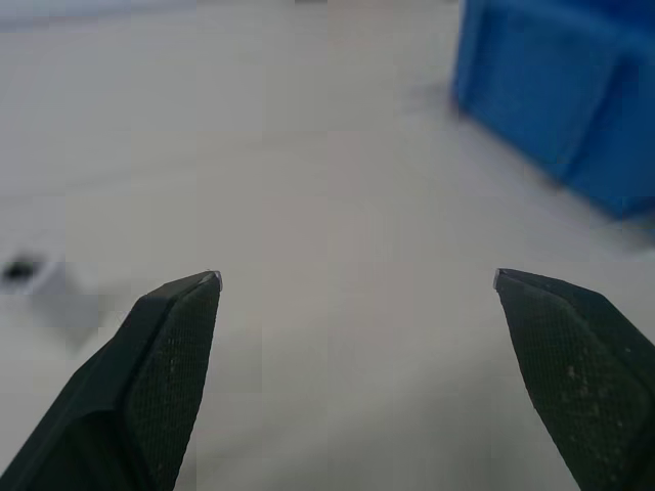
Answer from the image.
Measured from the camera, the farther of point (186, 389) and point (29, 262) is point (29, 262).
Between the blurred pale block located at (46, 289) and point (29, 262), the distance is 1.2 centimetres.
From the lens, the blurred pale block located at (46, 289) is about 12.5 centimetres away.
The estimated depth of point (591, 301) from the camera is 7.3 centimetres.
